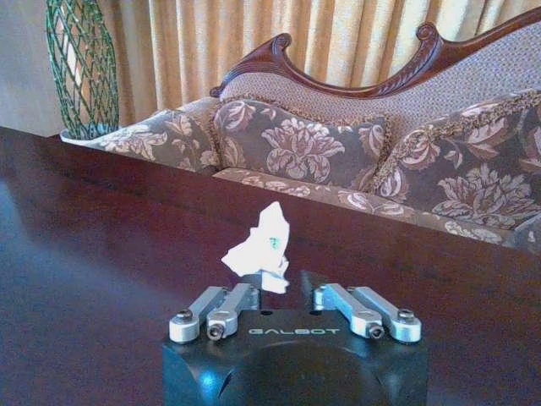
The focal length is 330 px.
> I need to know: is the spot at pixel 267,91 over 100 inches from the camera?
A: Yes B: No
B: No
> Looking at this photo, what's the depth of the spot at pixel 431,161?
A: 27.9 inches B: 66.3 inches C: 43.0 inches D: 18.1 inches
C: 43.0 inches
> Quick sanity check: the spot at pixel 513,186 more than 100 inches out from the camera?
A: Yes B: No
B: No
